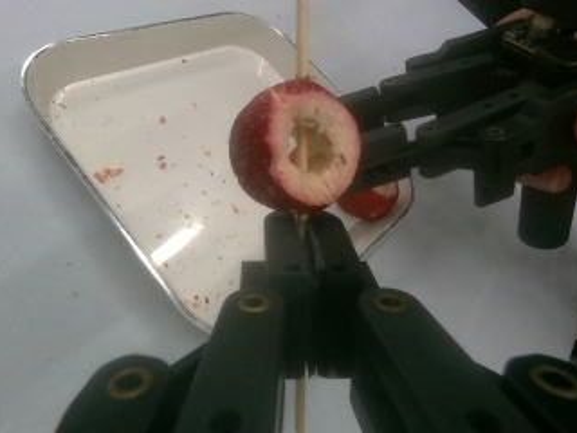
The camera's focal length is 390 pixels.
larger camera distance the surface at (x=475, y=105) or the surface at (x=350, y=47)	The surface at (x=350, y=47).
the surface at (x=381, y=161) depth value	15 cm.
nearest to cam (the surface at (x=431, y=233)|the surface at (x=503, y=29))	The surface at (x=503, y=29).
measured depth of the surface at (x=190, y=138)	18 cm.
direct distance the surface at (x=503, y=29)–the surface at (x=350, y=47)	14 cm.
